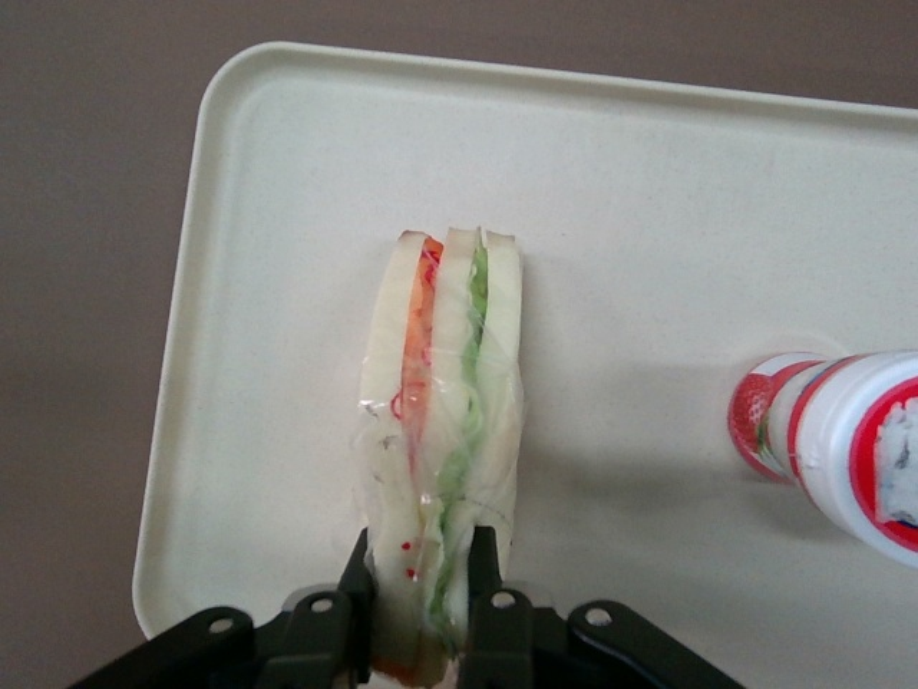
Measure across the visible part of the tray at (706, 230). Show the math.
True span: about 20.3 cm
Edges: (529, 580), (574, 74)
Apparent span = sqrt((574 - 529)^2 + (580 - 74)^2) = 508 px
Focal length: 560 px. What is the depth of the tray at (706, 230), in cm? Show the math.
Depth = focal length * true span / apparent span = 560 * 20.3 / 508 = 22.4 cm
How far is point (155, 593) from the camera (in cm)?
24.2
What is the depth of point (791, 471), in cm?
16.5
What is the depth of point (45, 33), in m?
0.25
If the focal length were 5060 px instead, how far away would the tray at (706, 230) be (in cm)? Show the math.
Depth = focal length * true span / apparent span = 5060 * 20.3 / 508 = 202.2 cm
